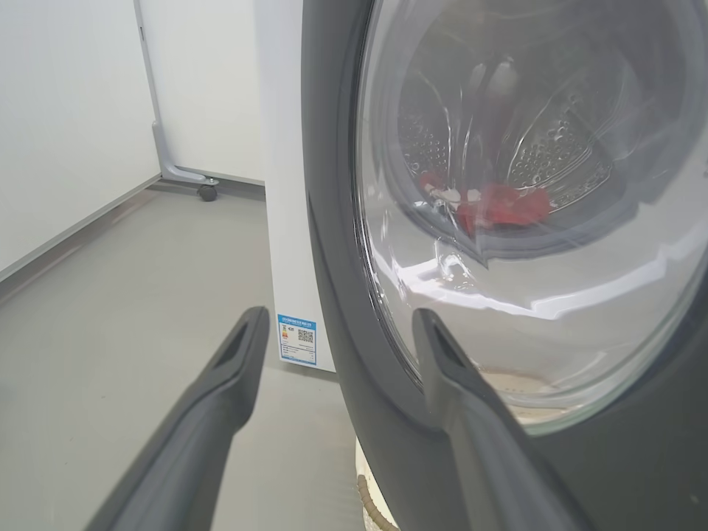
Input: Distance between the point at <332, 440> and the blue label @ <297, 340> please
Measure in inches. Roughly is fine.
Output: 6 in
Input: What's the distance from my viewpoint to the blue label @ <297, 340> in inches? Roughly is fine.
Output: 23 in
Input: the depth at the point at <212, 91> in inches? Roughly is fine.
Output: 39 in
